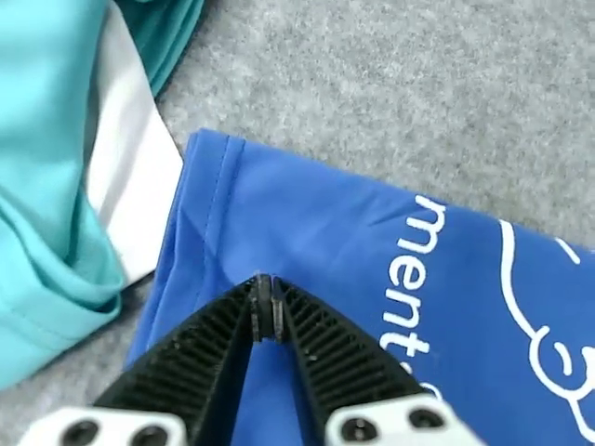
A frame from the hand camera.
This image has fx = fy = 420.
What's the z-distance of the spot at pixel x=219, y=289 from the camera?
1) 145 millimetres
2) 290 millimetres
1
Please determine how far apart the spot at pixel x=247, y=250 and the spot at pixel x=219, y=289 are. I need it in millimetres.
16 millimetres.
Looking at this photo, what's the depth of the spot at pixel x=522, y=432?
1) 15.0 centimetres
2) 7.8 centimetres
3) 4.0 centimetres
1
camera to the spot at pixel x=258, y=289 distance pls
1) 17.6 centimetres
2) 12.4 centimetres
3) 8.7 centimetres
2
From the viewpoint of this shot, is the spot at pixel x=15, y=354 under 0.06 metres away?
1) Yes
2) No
2
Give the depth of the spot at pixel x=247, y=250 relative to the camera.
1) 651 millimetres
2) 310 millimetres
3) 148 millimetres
3
